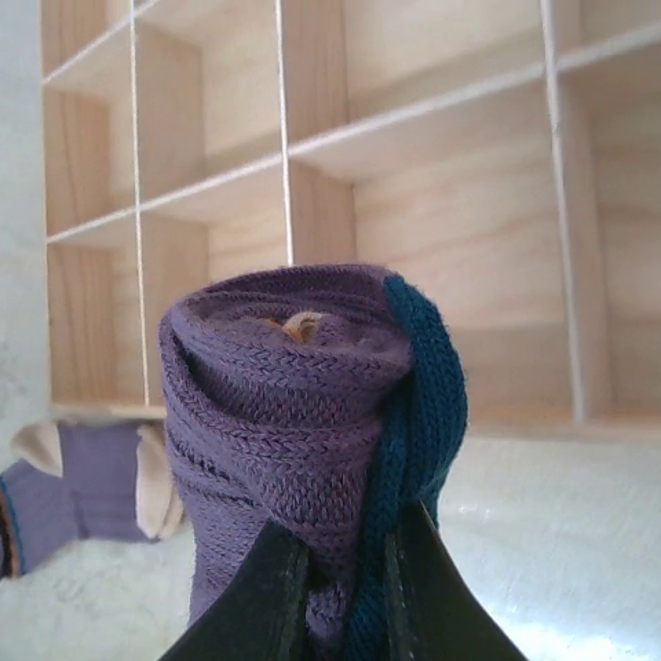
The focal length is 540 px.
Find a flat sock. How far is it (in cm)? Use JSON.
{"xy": [81, 489], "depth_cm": 40.8}
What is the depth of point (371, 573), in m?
0.078
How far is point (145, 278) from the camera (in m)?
0.304
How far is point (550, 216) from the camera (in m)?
0.208
